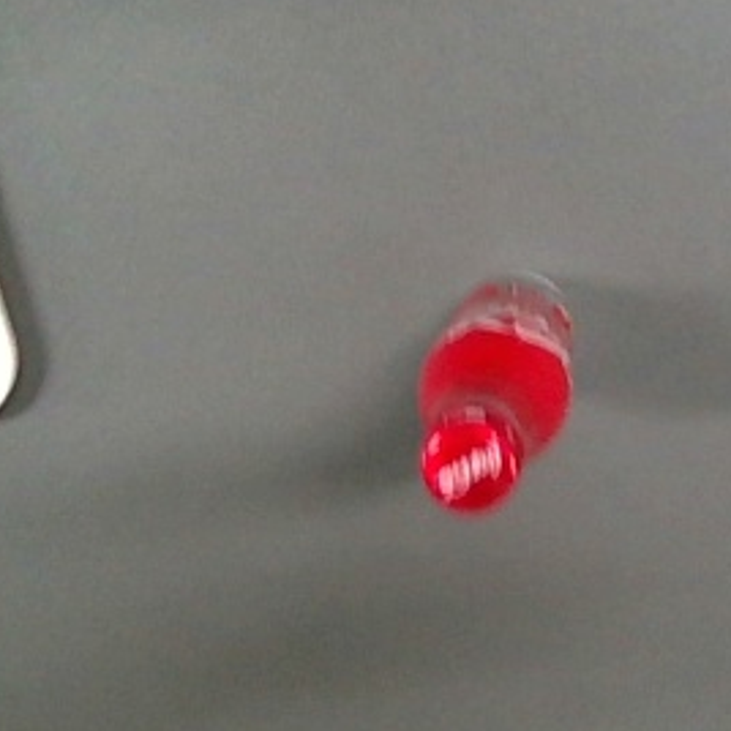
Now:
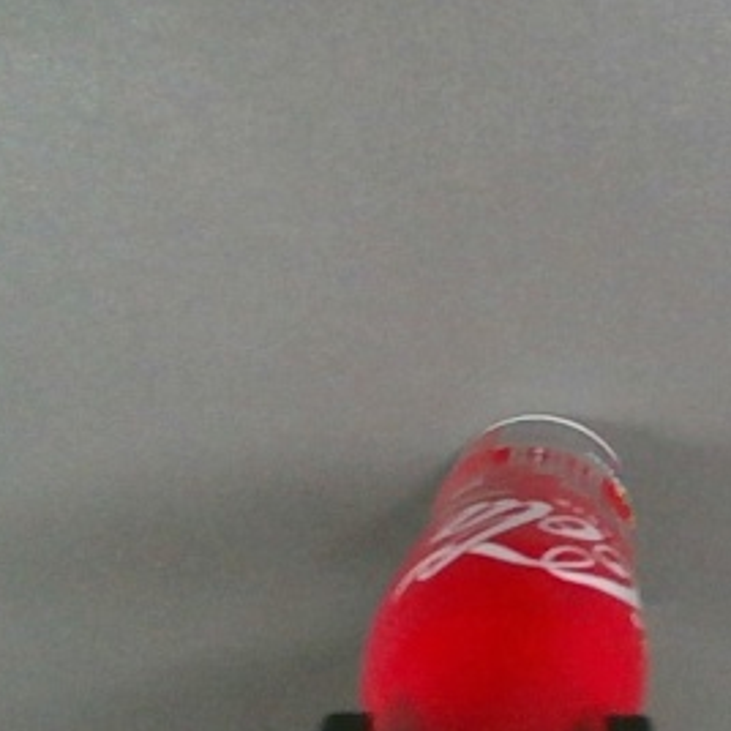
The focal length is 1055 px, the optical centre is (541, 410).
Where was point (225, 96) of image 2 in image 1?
[312, 66]
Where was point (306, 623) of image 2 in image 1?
[365, 412]
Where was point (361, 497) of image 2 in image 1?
[400, 328]
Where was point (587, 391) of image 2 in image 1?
[546, 257]
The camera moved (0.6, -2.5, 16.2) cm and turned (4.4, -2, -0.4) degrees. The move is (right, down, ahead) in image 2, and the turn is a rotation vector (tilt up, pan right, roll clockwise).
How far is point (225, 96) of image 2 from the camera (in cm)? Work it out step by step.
Same point in image 1: (312, 66)
Lens distortion: small
Without the rotation = (312, 66) rotated by (-4.4, 2, 0.4) degrees = (357, 154)
Shift in x = 357 − 225 = 132 px
Pixels from centre = 357 − 541 = -184 px
Depth = (focal length × move right − pixels from centre × move ahead) ÷ shift = (1055 × 0.6 − (-184) × 16.2) ÷ 132 = (633 − (-2980.8)) ÷ 132 = 3613.8 ÷ 132 = 27.4 cm
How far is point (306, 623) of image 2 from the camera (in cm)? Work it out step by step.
Same point in image 1: (365, 412)
Lens distortion: small
Without the rotation = (365, 412) rotated by (-4.4, 2, 0.4) degrees = (402, 492)
Shift in y = 492 − 623 = -131 px
Pixels from centre = 492 − 410 = 82 px
Depth = (focal length × move down − pixels from centre × move ahead) ÷ shift = (1055 × (-2.5) − 82 × 16.2) ÷ (-131) = (-2637.5 − 1328.4) ÷ (-131) = -3965.9 ÷ (-131) = 30.3 cm
